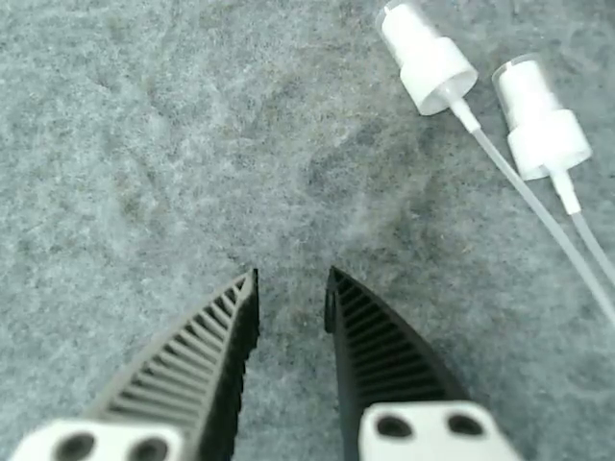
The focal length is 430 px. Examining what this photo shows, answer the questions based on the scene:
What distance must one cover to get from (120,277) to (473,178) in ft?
0.411

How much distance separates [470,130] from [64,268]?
148 millimetres

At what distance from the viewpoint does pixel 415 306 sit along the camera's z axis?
14.1cm

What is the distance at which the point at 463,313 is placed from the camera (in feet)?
0.461

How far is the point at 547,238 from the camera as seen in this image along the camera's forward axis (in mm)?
145

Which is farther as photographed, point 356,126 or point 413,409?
point 356,126

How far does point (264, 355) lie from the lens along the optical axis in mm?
140

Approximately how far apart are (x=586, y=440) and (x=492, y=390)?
0.031 metres

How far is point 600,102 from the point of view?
15.6cm

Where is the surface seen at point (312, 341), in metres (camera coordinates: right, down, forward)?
(0.002, 0.034, 0.140)

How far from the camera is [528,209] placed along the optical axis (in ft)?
0.485

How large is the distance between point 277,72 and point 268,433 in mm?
125

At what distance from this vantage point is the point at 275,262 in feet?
0.479

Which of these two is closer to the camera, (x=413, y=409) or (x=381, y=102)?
(x=413, y=409)

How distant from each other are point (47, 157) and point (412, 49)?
0.136 metres

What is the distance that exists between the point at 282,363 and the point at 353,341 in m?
0.041

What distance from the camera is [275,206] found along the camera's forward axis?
150 millimetres

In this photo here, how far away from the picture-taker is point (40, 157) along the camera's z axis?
6.22 inches

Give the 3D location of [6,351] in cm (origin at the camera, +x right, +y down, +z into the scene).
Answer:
(-10.0, 3.8, 14.4)

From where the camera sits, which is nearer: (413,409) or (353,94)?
(413,409)

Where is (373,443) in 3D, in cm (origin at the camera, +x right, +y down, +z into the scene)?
(1.1, 3.5, 7.2)
